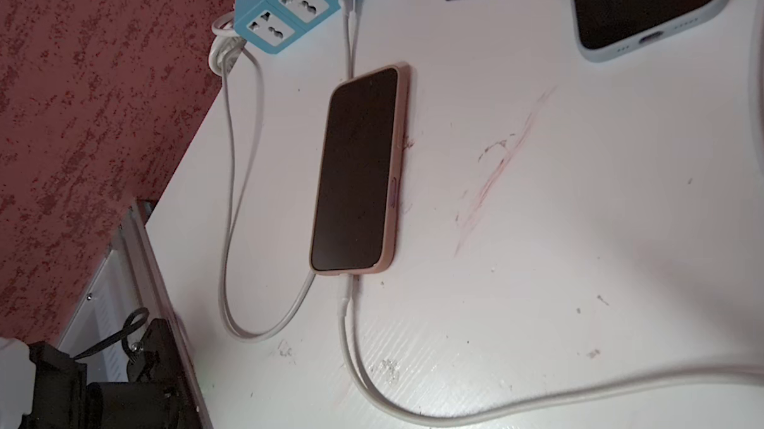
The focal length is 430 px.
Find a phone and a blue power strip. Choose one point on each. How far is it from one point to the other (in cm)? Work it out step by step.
Phone: pixel (367, 113), depth: about 32.6 cm
Blue power strip: pixel (287, 2), depth: about 39.3 cm
Gap in the image plane: about 14.3 cm
Depth gap = 39.3 - 32.6 = 6.7 cm
Straight-line distance = sqrt(gap in the image plane^2 + depth gap^2) = sqrt(14.3^2 + 6.7^2) = 15.8 cm
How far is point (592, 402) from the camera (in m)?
0.20
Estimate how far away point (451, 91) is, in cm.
30.0
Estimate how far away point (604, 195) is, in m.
0.22
